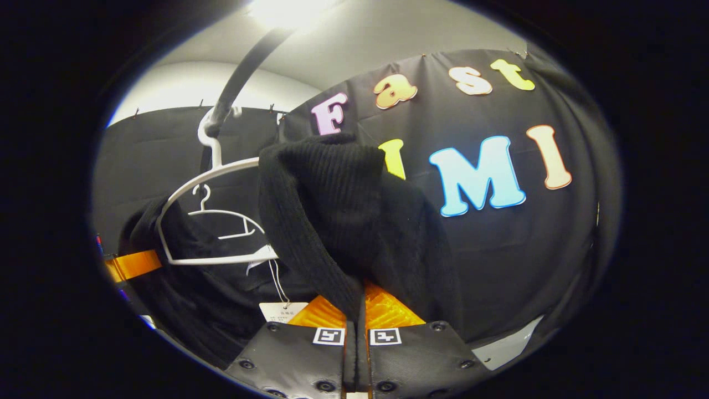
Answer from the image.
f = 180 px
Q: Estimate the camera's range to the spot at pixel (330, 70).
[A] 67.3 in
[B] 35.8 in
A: [A]
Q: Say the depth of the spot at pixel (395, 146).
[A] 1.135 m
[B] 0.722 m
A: [B]
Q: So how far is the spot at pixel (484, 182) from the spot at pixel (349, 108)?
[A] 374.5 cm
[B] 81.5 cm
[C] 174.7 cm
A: [B]
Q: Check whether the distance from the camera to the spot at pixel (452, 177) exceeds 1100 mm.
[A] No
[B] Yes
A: [A]
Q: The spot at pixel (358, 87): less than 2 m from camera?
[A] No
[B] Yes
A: [B]
